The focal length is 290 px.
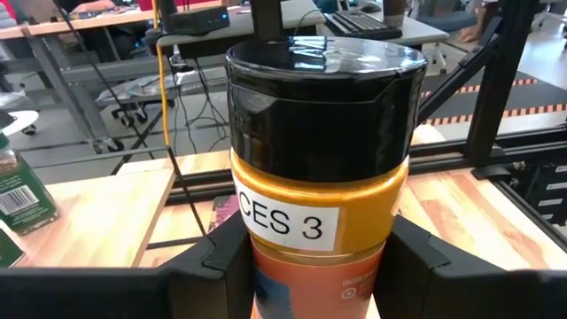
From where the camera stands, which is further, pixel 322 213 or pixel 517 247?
pixel 517 247

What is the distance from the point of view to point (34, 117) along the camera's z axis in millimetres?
1453

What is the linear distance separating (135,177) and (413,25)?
2.885 ft

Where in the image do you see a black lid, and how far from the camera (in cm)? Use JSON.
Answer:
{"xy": [319, 97], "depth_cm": 4.8}

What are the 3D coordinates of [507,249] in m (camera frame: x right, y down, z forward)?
(0.305, 0.119, 0.391)

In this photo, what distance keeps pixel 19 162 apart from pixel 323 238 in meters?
0.36

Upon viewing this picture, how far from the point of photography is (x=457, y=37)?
372.4 centimetres

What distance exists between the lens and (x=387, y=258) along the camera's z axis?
0.08 m

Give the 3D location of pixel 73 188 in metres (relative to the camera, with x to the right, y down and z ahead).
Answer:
(-0.282, 0.034, 0.377)

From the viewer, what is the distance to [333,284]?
70 millimetres

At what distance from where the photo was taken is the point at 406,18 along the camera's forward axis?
95.4 cm

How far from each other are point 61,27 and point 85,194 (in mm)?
2155

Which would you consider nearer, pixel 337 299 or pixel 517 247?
pixel 337 299

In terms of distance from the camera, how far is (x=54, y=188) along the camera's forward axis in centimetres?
38.2

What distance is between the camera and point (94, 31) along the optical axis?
2363mm

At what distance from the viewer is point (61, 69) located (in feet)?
6.64

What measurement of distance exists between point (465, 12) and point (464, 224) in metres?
3.58

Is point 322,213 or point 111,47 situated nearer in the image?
point 322,213
